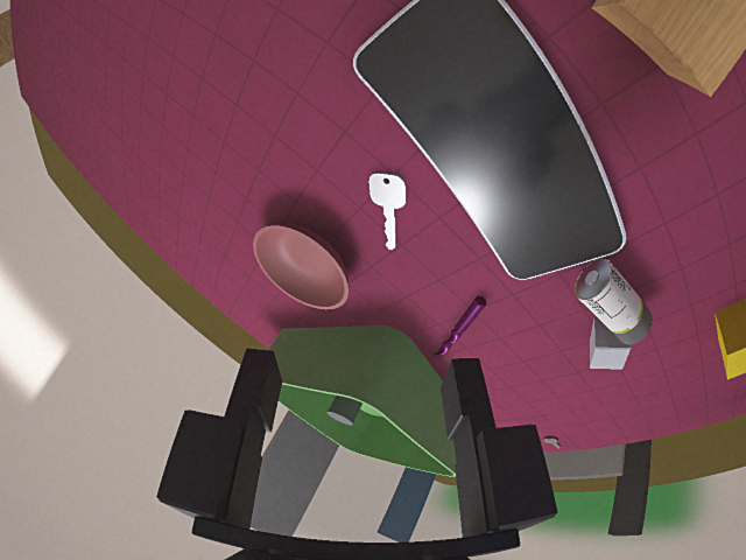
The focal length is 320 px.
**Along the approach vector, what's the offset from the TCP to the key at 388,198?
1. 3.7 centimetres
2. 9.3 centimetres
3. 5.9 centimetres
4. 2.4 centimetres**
2. 9.3 centimetres

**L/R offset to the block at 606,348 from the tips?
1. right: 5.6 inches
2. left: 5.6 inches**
1. right: 5.6 inches

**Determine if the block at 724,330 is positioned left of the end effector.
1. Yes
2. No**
2. No

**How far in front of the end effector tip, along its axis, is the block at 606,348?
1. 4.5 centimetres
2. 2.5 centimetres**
2. 2.5 centimetres

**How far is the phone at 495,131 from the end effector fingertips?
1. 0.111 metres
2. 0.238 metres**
1. 0.111 metres

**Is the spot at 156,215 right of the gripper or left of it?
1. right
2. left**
2. left

